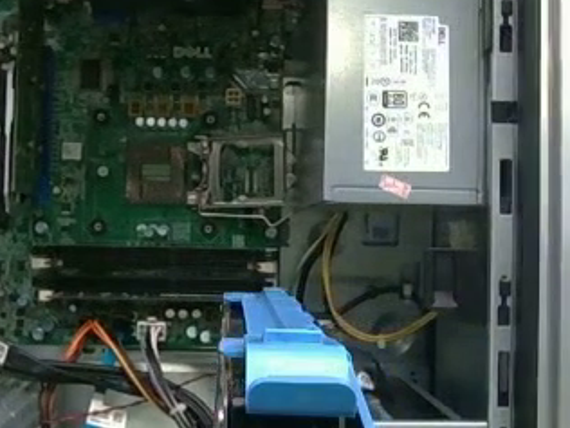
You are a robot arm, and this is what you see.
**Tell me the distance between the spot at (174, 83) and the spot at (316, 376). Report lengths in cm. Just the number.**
40.1

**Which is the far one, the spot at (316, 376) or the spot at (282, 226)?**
spot at (282, 226)

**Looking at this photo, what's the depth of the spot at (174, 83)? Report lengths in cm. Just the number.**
48.7

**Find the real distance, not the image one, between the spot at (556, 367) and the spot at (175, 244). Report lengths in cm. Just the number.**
28.7

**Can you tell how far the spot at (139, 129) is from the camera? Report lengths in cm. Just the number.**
48.4

